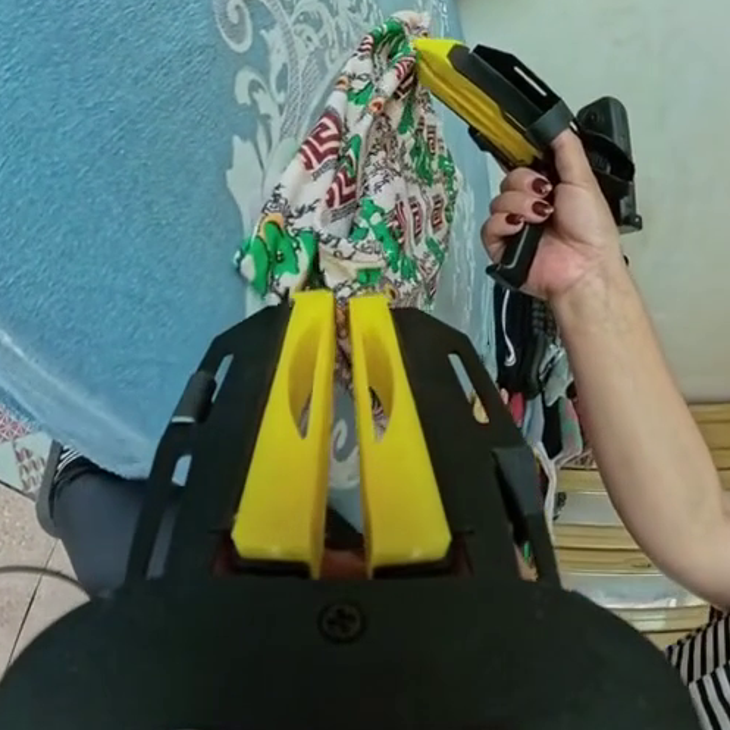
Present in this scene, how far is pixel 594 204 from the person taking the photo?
227 mm

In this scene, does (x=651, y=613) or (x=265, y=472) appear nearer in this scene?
(x=265, y=472)

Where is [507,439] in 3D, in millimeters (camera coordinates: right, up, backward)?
(30, -16, -83)

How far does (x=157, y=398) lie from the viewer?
0.471 ft

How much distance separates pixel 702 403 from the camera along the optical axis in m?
1.687

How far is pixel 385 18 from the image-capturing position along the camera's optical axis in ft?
1.004

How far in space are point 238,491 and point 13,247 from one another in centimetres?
8.7

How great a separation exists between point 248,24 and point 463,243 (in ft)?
2.070

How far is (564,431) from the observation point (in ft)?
4.833

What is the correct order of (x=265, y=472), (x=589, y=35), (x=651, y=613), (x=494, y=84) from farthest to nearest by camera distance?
(x=651, y=613) > (x=589, y=35) > (x=494, y=84) > (x=265, y=472)

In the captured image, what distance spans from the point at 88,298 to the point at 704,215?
1.458 metres

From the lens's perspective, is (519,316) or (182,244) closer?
(182,244)

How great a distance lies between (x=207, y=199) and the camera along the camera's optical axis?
13.2 centimetres

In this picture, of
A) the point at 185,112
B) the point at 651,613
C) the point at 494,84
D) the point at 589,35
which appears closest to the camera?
the point at 185,112

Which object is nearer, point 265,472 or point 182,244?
point 265,472

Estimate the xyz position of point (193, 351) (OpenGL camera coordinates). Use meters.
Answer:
(-0.063, 0.004, -0.143)

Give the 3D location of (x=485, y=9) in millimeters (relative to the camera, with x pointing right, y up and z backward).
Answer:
(284, 771, -668)

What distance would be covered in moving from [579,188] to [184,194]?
0.755ft

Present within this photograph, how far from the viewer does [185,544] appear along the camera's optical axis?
0.206 ft

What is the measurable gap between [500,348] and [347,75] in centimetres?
90.2

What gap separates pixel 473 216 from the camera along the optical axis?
81.7cm

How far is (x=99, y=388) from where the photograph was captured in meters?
0.125

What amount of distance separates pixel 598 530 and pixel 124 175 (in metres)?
2.135
